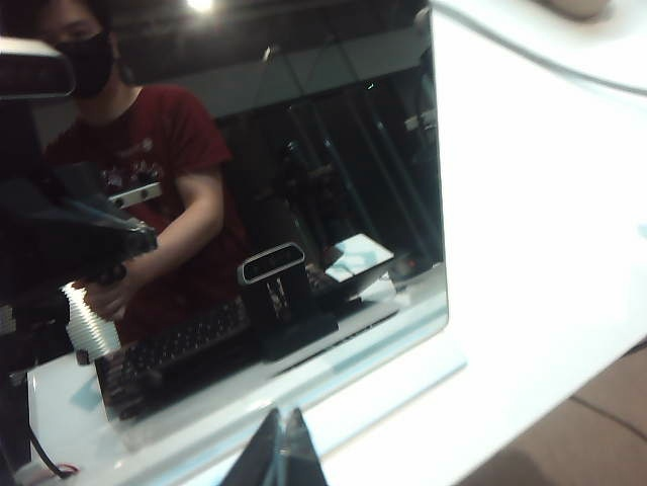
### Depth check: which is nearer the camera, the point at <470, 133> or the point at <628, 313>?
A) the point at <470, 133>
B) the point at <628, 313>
B

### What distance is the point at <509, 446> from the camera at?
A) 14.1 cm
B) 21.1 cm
B

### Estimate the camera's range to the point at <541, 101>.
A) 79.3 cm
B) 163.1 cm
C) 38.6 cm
C

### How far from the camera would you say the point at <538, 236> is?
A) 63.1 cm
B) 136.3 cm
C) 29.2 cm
C

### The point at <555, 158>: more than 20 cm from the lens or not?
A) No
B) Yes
B

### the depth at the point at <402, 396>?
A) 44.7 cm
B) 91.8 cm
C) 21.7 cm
C

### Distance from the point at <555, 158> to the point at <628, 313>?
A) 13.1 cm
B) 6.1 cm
A

